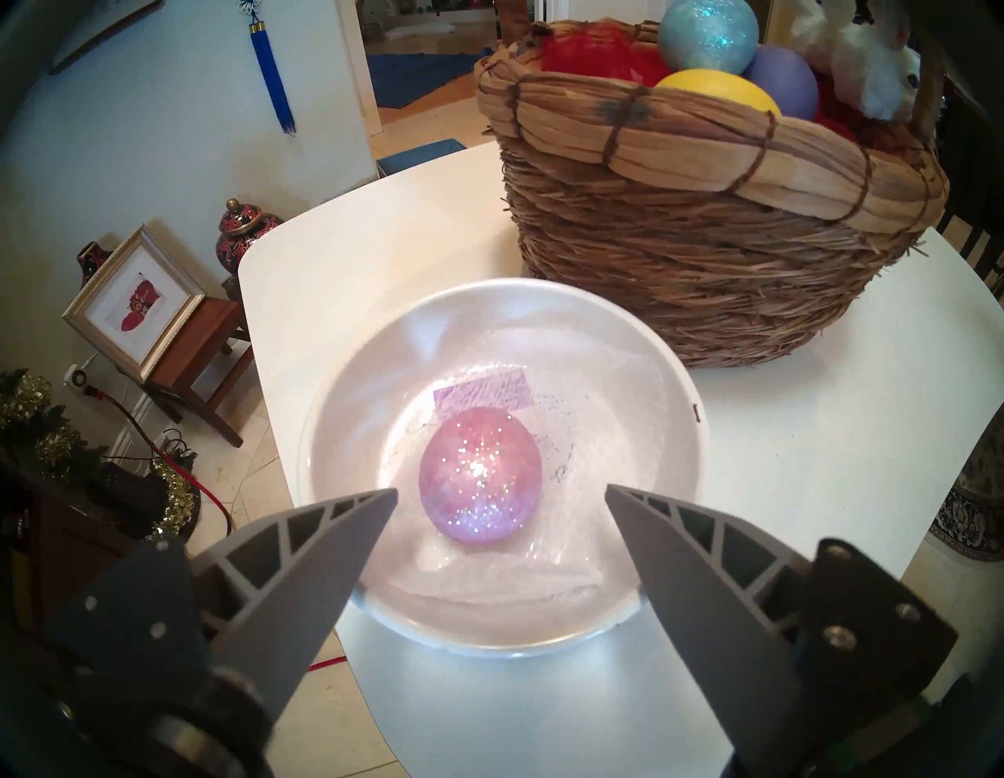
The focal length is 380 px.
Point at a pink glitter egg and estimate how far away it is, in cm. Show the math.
Pixel: (479, 471)
Opposite edges: (480, 407), (480, 544)
Apparent span = 544 - 407 = 137 px
Real span ≈ 4.4 cm
Distance = focal length · real span / apparent span = 380 · 4.4 / 137 = 12.2 cm
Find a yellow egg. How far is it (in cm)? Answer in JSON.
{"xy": [709, 82], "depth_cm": 11.6}
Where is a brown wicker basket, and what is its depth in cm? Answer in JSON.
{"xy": [737, 225], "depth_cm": 11.6}
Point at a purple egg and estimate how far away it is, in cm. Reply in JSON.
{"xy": [779, 71], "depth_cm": 12.2}
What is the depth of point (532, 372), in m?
0.182
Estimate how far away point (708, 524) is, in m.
0.085
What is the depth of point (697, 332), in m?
0.169
